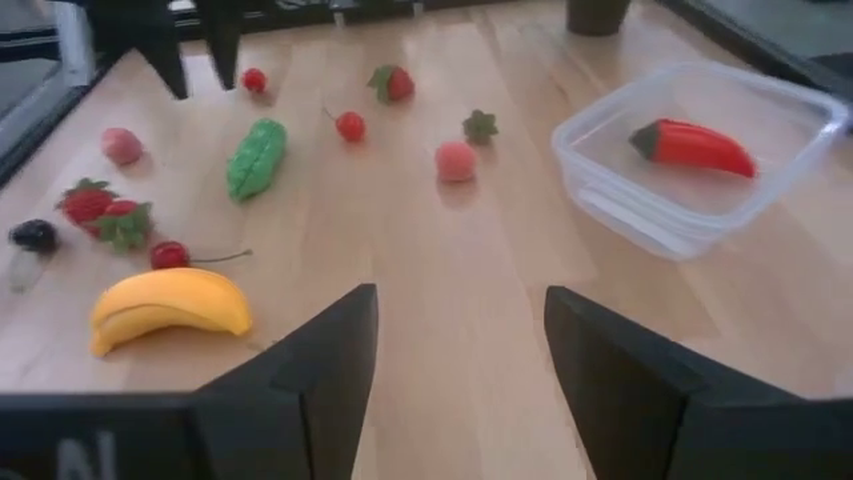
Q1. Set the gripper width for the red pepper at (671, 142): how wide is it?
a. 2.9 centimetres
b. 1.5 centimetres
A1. a

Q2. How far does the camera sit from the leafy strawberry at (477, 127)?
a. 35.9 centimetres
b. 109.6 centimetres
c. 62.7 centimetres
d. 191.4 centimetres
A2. a

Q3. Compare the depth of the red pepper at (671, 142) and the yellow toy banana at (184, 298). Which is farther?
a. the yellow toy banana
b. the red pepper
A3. b

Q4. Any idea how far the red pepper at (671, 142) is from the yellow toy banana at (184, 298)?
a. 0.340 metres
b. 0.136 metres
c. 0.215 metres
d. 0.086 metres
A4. a

